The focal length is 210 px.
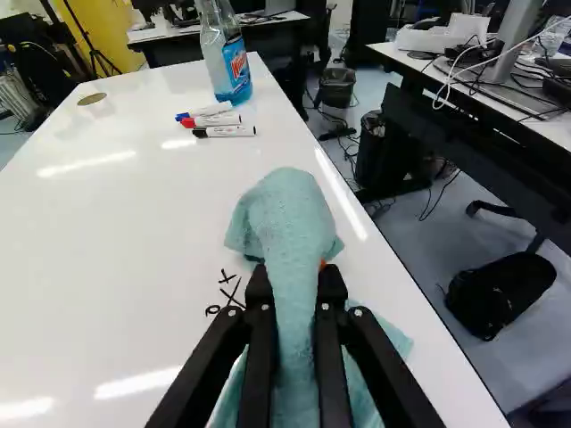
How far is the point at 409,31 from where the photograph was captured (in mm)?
670

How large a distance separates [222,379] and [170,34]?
1.81 metres

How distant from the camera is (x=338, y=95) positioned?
5.387 feet

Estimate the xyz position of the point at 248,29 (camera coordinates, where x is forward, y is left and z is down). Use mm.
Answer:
(1364, 299, -1257)

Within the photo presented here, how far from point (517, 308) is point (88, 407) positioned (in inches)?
43.25

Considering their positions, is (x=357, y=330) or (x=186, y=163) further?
(x=186, y=163)

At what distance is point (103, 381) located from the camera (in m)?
0.17

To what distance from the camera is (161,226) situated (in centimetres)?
27.0

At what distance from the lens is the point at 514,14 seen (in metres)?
0.38

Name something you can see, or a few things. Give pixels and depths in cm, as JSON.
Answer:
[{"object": "round grommet", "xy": [92, 99], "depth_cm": 56.4}, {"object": "bunched towel", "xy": [286, 219], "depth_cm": 15.1}, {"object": "spray bottle", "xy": [226, 55], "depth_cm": 41.9}]

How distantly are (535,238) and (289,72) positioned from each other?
1972 mm

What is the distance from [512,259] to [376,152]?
0.75 metres

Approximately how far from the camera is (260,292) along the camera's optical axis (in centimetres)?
13.0

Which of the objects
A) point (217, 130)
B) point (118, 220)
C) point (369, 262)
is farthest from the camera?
point (217, 130)

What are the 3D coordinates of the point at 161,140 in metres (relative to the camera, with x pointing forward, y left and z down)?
(0.404, 0.252, -0.157)

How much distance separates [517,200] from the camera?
0.47 m

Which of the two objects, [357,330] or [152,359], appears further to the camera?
[152,359]

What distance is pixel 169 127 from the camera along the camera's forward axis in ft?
1.43
